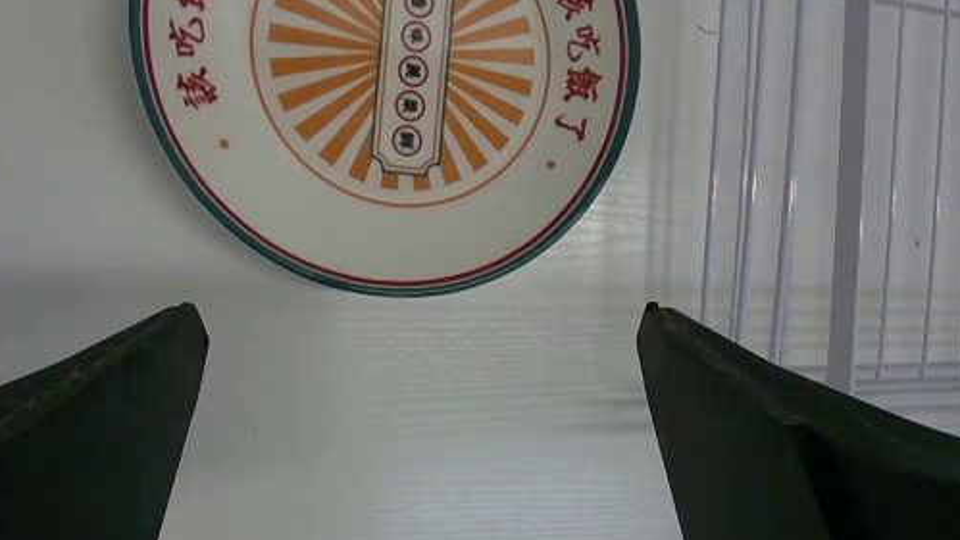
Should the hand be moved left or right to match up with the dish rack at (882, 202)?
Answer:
My answer: right.
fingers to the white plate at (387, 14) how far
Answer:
Roughly 0.184 meters.
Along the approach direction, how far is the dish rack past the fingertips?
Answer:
The dish rack is 0.179 meters ahead.
